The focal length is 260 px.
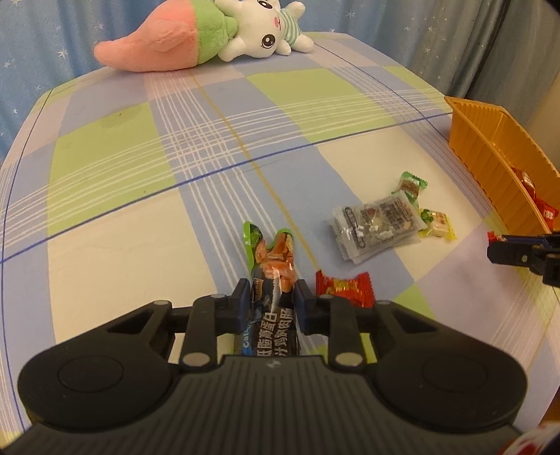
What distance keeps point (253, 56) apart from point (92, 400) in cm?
47.4

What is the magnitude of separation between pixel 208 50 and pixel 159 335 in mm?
397

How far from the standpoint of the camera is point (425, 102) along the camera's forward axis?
371 millimetres

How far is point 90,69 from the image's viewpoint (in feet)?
1.371

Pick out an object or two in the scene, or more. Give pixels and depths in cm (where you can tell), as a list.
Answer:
- checked tablecloth (140, 168): 23.8 cm
- yellow-wrapped sweet (436, 227): 21.2 cm
- long dark snack packet (272, 280): 14.6 cm
- clear grey packet (378, 223)
- red candy (344, 289)
- green-wrapped sweet (410, 186): 23.4 cm

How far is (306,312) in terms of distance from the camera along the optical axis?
0.102 m

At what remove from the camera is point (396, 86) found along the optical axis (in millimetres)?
388

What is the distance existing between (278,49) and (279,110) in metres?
0.207

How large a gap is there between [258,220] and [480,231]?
0.812 feet

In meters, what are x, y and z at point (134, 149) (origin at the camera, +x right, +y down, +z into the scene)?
(-0.153, -0.080, 0.253)

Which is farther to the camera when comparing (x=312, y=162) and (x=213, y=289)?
(x=312, y=162)

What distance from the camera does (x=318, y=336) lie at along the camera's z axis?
163mm

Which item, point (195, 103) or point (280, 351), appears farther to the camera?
point (195, 103)

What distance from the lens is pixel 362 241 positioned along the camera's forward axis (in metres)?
0.190

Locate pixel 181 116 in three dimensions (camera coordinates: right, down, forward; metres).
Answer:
(-0.113, -0.129, 0.288)

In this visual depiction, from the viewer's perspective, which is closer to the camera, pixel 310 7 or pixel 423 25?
pixel 310 7

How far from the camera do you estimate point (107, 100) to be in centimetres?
31.3

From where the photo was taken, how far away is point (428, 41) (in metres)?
0.817
